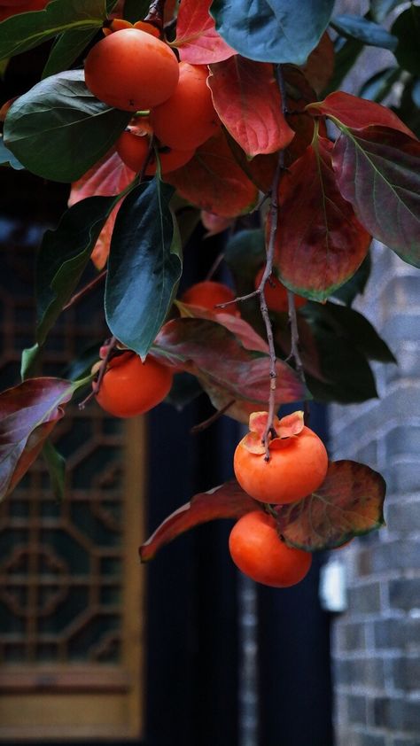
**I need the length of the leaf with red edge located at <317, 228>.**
112 millimeters

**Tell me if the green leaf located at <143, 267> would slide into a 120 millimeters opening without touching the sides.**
Yes

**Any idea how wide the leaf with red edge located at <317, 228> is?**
60 millimeters

